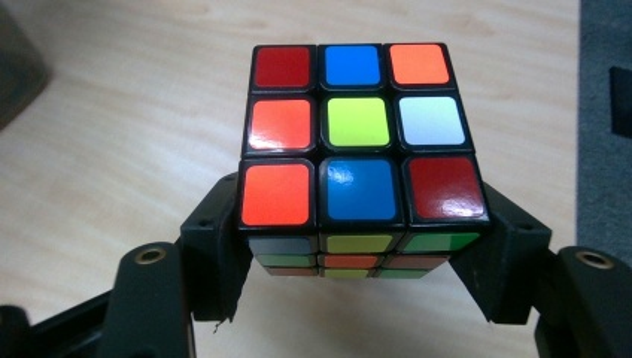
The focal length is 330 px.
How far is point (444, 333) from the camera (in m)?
0.15
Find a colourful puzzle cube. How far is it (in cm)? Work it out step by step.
Location: (358, 142)
Edges: (242, 160), (474, 160)
Apparent size = 474 - 242 = 232 px
Actual size ≈ 5.0 cm
Depth = focal length × actual size / apparent size = 330 × 5.0 / 232 = 7.1 cm
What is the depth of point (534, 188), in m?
0.18
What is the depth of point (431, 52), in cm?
8.1
